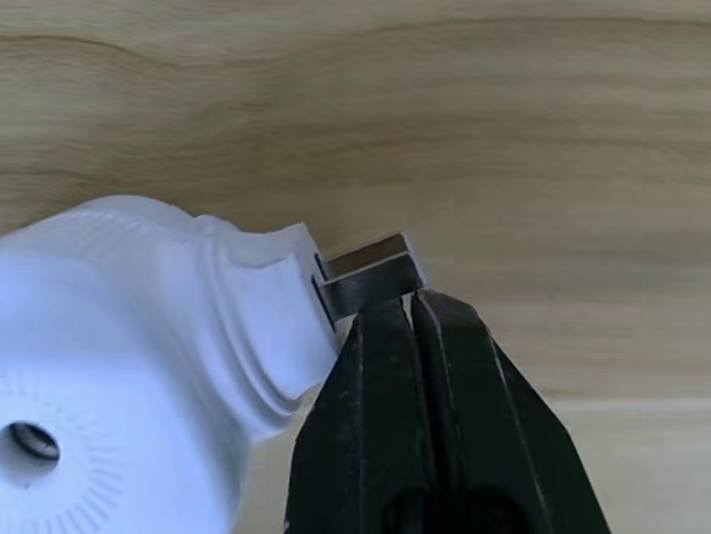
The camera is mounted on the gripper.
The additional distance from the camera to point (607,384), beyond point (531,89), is 0.029 m.
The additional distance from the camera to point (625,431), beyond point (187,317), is 0.061 m.
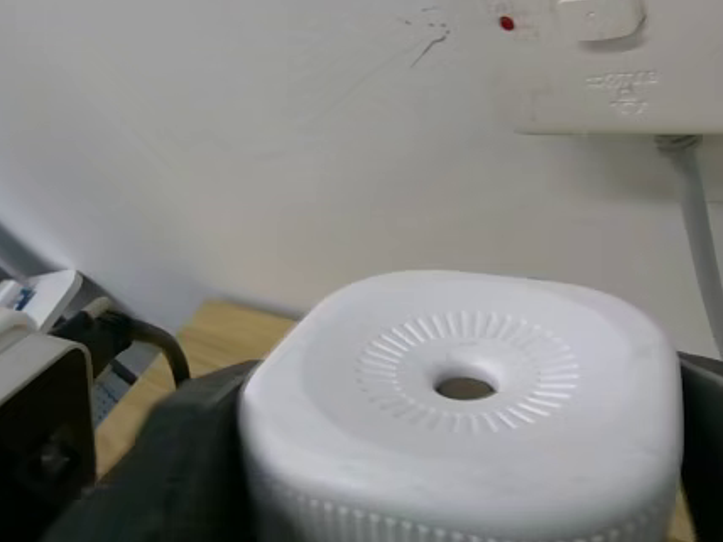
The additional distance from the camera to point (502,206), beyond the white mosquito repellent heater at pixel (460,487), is 0.194 m.
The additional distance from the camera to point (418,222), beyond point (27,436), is 0.187 m.
